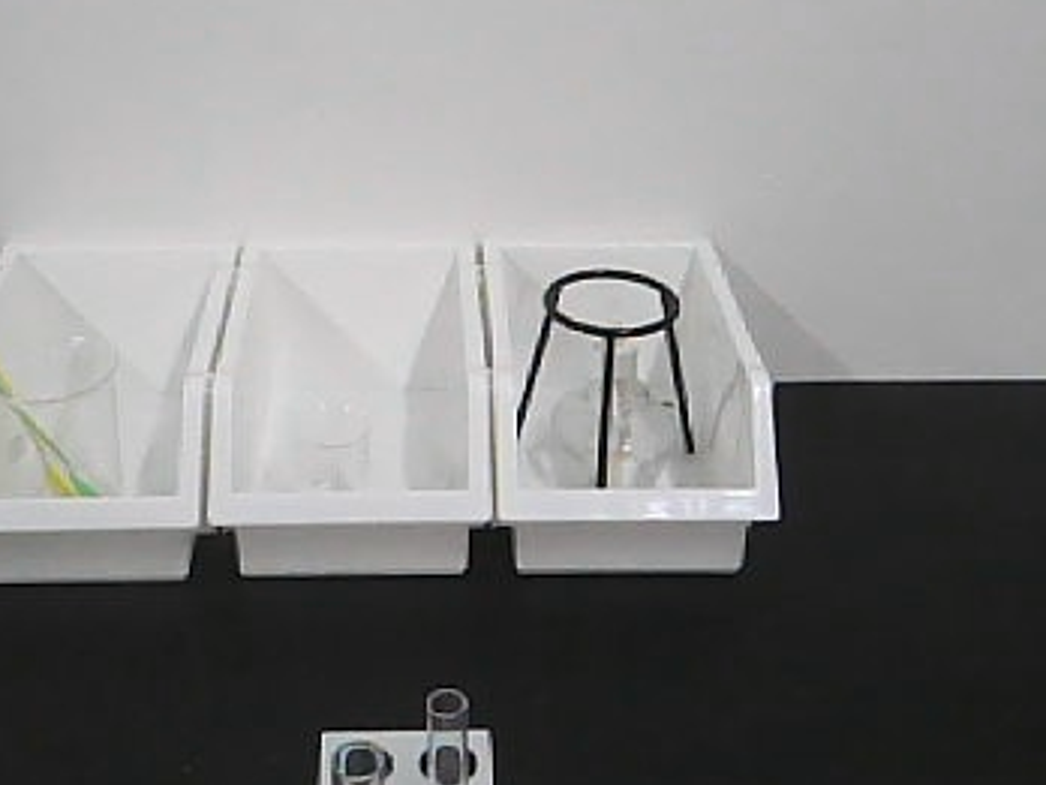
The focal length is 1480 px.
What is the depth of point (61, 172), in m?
0.960
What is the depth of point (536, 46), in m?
0.939
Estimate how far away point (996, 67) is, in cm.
95.8
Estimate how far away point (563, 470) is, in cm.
93.5
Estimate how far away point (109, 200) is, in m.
0.972
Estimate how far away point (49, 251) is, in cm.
97.4
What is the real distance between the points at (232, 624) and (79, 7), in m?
0.387
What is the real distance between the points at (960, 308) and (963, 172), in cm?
10.1
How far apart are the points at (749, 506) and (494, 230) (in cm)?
27.2
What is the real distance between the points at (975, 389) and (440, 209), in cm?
40.5
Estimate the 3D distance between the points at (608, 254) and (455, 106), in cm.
14.2
